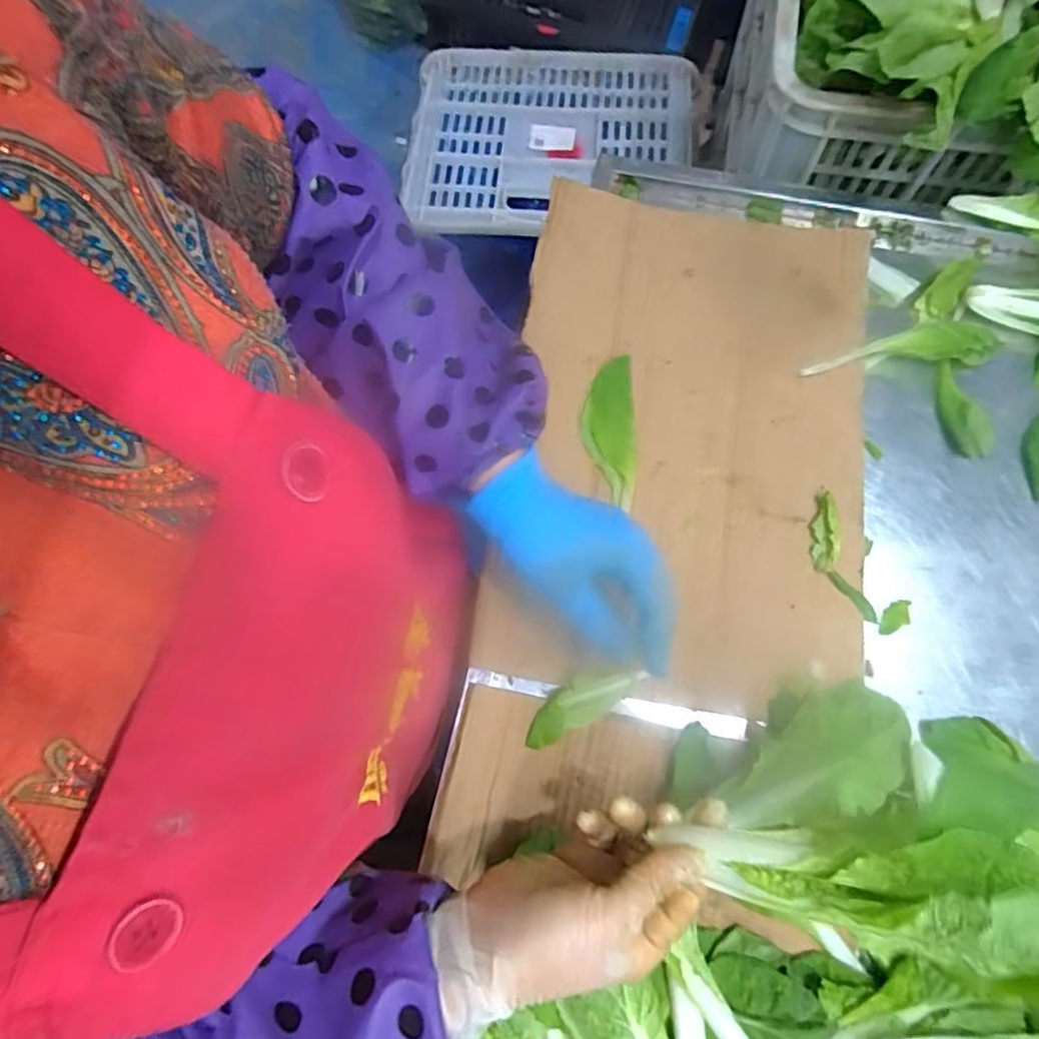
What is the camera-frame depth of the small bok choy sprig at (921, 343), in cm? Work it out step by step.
Opposite edges: (971, 256), (971, 458)
True size across the view ~ 16.2 cm
Size in the image = 458 - 256 = 202 px
Focal length ~ 640 px
Depth = focal length * true size / size in the image = 640 * 16.2 / 202 = 51.3 cm
